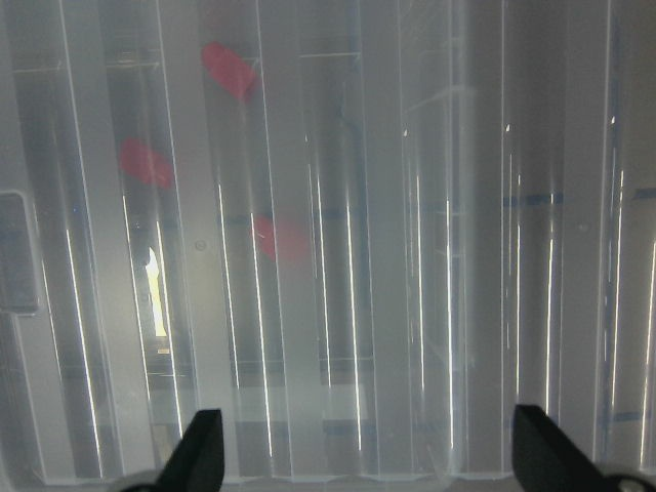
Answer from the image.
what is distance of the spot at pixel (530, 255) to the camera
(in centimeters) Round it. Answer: Looks like 48 centimeters.
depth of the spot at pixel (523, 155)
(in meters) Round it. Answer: About 0.47 meters from the camera.
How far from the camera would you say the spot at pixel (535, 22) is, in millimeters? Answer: Depth: 448 millimeters.
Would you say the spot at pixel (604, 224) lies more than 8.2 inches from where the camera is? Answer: Yes
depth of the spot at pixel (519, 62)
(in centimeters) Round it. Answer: Close to 45 centimeters.
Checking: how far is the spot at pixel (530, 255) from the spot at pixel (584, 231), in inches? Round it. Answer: Roughly 2 inches.
